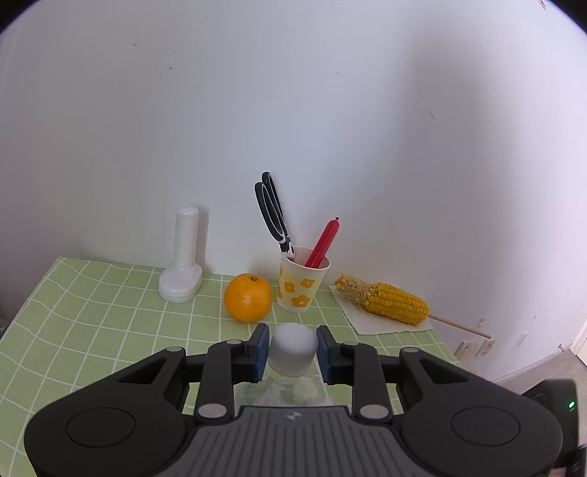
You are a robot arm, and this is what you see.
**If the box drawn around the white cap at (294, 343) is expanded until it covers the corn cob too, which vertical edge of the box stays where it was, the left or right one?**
left

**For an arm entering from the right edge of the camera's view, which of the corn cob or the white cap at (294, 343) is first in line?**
the corn cob

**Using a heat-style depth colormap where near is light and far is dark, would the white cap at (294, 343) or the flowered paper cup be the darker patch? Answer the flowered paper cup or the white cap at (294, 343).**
the flowered paper cup

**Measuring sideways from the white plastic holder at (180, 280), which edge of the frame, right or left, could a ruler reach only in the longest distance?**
right

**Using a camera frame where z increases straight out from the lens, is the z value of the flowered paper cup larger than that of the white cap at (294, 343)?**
yes

